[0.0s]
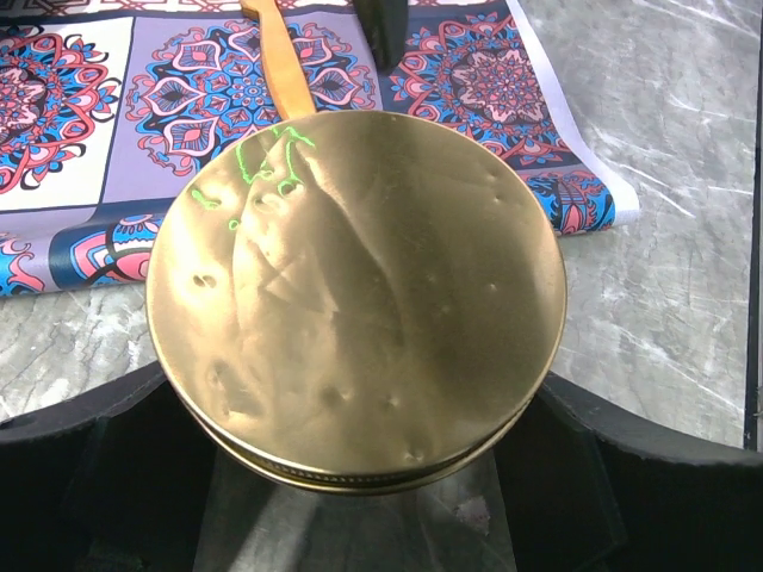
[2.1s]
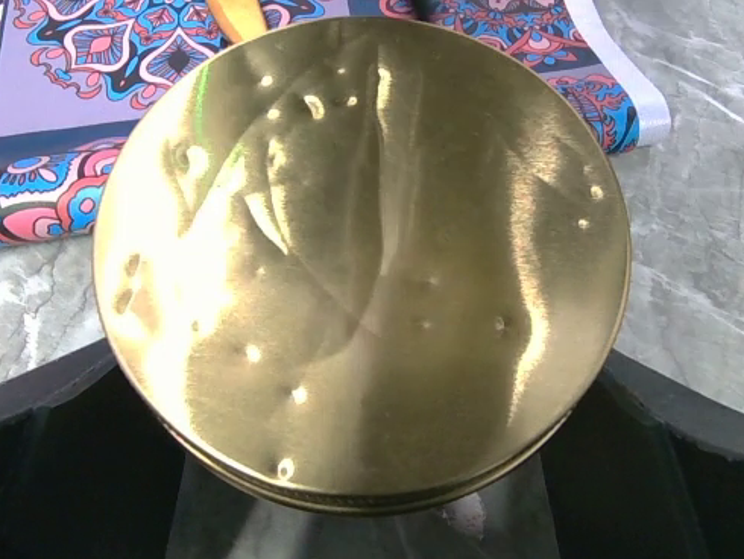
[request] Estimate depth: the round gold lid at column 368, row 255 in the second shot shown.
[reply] I'd estimate 3.4 in.
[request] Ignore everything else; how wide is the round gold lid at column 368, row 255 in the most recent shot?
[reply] Approximately 3.1 in.
